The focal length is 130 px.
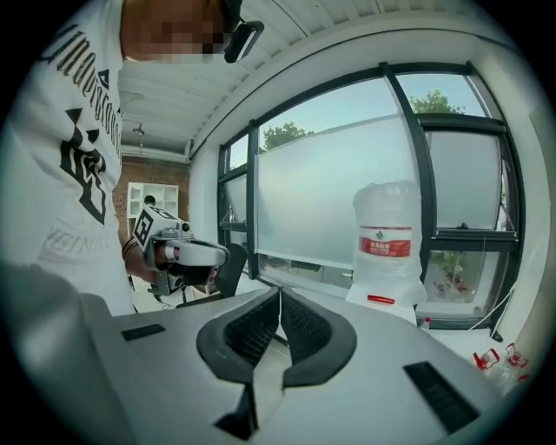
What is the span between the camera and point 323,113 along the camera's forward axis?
1032 millimetres

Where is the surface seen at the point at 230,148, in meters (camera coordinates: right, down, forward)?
(-0.906, -1.356, 2.129)

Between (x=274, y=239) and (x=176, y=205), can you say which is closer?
(x=274, y=239)

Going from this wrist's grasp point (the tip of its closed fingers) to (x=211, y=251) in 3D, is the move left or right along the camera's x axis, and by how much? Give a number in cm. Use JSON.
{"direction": "left", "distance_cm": 9.8}

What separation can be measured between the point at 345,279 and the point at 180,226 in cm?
129.1

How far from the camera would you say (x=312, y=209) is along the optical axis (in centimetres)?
117.8

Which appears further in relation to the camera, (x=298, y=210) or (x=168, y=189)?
(x=168, y=189)

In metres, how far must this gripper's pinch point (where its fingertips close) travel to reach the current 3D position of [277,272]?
1.565

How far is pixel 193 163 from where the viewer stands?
246.3 cm

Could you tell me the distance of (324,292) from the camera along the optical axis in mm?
1224

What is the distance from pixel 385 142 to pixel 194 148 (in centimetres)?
315.8

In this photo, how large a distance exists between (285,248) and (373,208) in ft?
3.584

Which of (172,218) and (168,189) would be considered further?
(168,189)

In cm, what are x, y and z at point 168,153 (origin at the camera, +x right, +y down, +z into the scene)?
(-227.8, -141.0, 202.0)

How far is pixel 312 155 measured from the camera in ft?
3.741

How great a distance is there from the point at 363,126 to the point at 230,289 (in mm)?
1688

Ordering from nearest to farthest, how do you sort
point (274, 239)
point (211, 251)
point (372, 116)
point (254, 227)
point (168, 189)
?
point (211, 251)
point (372, 116)
point (274, 239)
point (254, 227)
point (168, 189)

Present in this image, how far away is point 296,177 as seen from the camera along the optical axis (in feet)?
4.148

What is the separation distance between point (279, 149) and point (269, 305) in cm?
157.9

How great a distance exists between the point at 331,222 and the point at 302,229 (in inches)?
11.48

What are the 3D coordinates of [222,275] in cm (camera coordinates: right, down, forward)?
(-49.0, 46.0, 102.2)

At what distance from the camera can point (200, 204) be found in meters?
2.104

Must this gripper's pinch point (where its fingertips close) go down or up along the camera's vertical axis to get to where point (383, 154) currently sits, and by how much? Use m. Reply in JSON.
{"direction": "up", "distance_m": 0.564}

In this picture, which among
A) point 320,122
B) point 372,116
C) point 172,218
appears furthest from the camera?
point 320,122

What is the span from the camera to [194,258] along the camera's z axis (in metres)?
0.177

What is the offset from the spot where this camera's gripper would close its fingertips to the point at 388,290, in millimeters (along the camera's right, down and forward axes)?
(402, 197, 257)

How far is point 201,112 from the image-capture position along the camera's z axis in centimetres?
151.6
